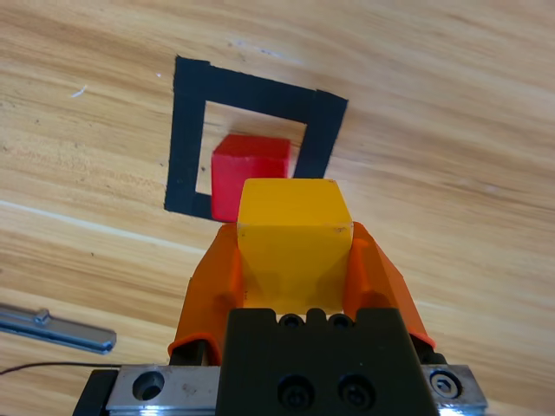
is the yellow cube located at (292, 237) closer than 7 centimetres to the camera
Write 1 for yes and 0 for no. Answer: 0
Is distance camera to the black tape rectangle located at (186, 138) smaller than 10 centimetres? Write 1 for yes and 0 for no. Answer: 0
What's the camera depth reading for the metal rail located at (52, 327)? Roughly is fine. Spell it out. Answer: thirty centimetres
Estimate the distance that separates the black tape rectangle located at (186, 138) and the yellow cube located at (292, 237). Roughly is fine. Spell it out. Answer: thirteen centimetres
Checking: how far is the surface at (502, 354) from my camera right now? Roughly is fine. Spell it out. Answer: twenty-eight centimetres
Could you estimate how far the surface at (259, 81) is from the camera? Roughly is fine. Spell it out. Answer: twenty centimetres
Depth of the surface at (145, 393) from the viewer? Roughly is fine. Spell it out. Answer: eight centimetres
